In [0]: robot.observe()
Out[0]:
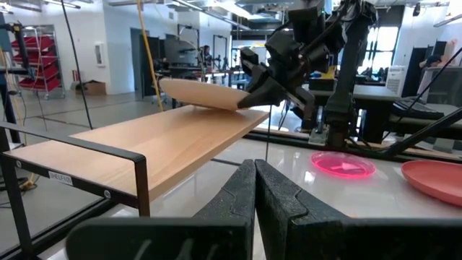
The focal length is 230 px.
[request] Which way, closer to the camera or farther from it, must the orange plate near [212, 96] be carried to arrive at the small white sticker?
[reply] closer
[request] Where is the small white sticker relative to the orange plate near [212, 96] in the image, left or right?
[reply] left
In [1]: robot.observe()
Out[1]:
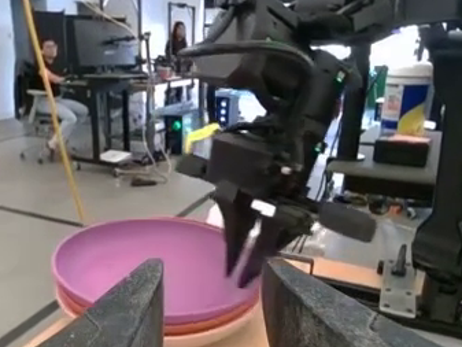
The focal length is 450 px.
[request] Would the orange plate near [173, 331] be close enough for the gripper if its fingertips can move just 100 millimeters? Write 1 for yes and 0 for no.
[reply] 0
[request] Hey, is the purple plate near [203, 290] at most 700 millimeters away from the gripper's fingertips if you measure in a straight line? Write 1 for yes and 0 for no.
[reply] 1
